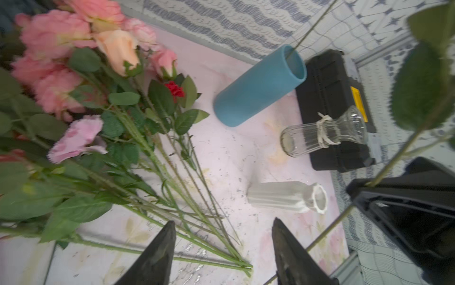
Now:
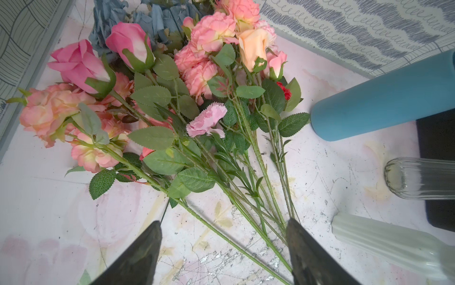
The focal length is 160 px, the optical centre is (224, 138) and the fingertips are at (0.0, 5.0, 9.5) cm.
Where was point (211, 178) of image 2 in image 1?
[101, 200]
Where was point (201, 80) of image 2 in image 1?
[57, 93]
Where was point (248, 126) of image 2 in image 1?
[139, 133]
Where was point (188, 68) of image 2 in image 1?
[36, 80]
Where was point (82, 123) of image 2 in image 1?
out of view
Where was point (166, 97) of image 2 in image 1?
[2, 123]
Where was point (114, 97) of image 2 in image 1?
out of view
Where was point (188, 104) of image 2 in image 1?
[50, 124]
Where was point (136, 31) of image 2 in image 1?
out of view
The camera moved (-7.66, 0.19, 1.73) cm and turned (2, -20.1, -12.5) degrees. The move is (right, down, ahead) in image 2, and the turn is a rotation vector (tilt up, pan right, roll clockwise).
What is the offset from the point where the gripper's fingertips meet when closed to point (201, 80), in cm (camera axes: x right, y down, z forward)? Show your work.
Same point in image 1: (57, 93)
Lens distortion: small
Corrected for the turn = (57, 93) rotated by (-2, 20.1, 12.5) degrees = (155, 86)
Disparity in x = 155 - 201 = -46 px
Pixels from centre = 155 - 224 = -69 px
Depth = (focal length × move right - pixels from centre × move ahead) / disparity = (160 × (-7.66) - (-69) × 1.73) / (-46) = (-1225.6 - (-119.37)) / (-46) = -1106.23 / (-46) = 24.0 cm
Right of the camera ≈ -3.4 cm
Down from the camera ≈ -8.2 cm
Offset = (right, down, depth) - fingertips = (-3.4, -8.2, 24.0) - (0.0, 5.0, 9.5) = (-3.4, -13.2, 14.5) cm
Between the fingers? no
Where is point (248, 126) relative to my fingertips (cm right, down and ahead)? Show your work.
Same point in image 1: (139, 133)
Lens distortion: small
Corrected for the turn = (139, 133) rotated by (-2, 20.1, 12.5) degrees = (204, 128)
Disparity in x = 204 - 248 = -44 px
Pixels from centre = 204 - 224 = -20 px
Depth = (focal length × move right - pixels from centre × move ahead) / disparity = (160 × (-7.66) - (-20) × 1.73) / (-44) = (-1225.6 - (-34.6)) / (-44) = -1191 / (-44) = 27.1 cm
Right of the camera ≈ 4.2 cm
Down from the camera ≈ -1.9 cm
Offset = (right, down, depth) - fingertips = (4.2, -1.9, 27.1) - (0.0, 5.0, 9.5) = (4.2, -6.9, 17.6) cm
Between the fingers? no
